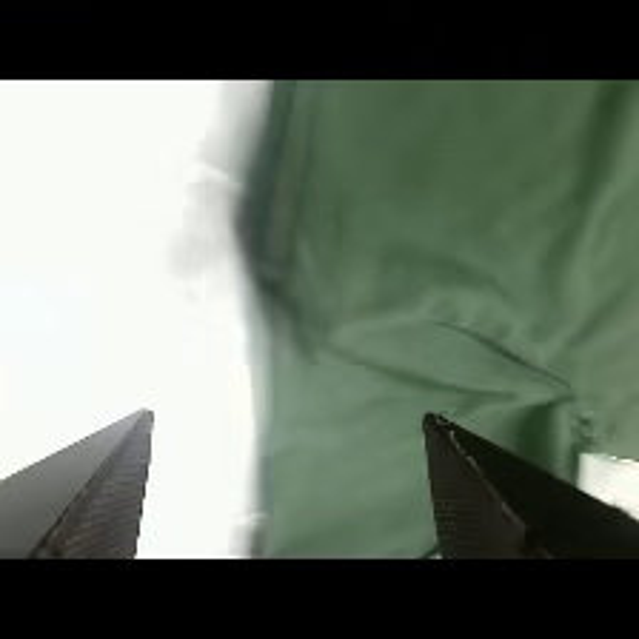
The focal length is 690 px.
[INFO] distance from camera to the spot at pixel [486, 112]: 7.7 inches.
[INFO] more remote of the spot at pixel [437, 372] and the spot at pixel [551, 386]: The spot at pixel [551, 386].
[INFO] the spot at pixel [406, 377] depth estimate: 10.3 inches.
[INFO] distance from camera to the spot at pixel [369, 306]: 8.9 inches.
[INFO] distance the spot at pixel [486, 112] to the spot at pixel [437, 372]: 4.3 inches.
